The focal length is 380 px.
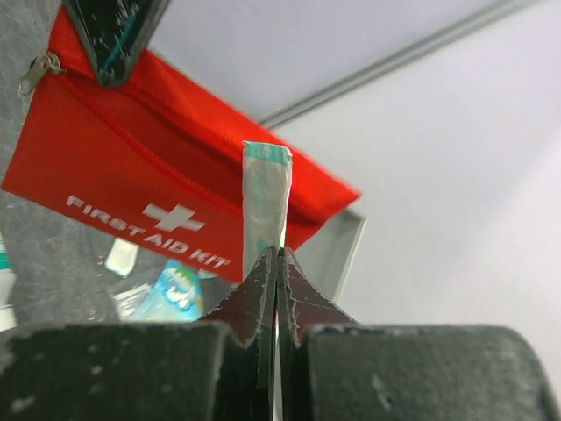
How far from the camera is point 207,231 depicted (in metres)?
0.245

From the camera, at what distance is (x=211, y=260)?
0.882 ft

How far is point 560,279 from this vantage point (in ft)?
1.844

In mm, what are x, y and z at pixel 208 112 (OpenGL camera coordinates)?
(-38, 51, -197)

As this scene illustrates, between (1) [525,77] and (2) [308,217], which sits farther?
(1) [525,77]

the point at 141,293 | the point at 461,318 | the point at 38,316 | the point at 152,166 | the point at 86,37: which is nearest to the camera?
the point at 86,37

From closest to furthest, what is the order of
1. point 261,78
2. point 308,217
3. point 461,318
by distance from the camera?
point 308,217 → point 461,318 → point 261,78

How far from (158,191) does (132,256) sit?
0.871 ft

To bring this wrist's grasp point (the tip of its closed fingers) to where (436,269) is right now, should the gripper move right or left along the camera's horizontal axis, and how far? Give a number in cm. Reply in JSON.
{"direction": "right", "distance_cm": 27.2}

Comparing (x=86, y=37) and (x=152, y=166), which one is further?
(x=152, y=166)

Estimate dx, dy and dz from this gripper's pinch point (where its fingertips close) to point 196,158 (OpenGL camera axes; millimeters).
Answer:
(-44, 46, -57)

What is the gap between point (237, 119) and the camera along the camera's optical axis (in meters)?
0.204

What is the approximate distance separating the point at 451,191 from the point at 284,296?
0.669 m

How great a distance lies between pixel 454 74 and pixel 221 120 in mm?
709

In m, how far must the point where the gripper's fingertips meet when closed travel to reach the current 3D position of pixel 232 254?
0.118

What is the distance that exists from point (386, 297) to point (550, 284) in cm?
25.0

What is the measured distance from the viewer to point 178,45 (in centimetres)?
73.6

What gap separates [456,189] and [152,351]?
2.398ft

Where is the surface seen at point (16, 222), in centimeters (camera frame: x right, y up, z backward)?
(-24.9, -1.1, -35.5)

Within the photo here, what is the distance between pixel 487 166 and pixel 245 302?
69.7cm

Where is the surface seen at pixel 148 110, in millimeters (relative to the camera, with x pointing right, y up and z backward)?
(-68, 51, -194)

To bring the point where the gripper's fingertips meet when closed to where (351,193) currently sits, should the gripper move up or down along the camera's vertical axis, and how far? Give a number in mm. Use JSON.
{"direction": "up", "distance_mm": 28}

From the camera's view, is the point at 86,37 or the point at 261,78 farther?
the point at 261,78

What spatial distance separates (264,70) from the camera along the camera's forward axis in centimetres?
81.5

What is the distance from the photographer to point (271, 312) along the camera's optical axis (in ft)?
0.284

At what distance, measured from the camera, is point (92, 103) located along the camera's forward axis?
18.9 cm

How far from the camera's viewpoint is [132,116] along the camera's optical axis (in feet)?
0.643
